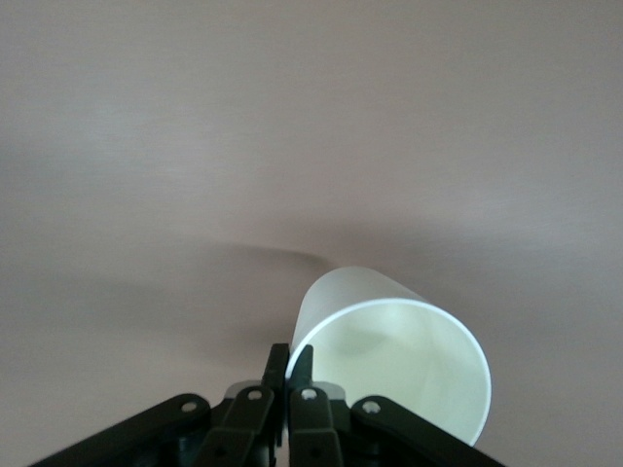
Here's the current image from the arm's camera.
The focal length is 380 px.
1. Where in the image do you see the cup, and how far from the camera (in millimetres)?
column 393, row 360, 197 millimeters
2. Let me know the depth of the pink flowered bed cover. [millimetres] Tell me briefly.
I can't spot any pink flowered bed cover.
3. How long would a straight line from the spot at column 275, row 100 to the spot at column 129, row 123 be in millimetres? Tell me briefly.
It comes to 89 millimeters.
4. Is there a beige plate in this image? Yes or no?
No.
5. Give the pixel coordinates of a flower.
I can't see the flower here.
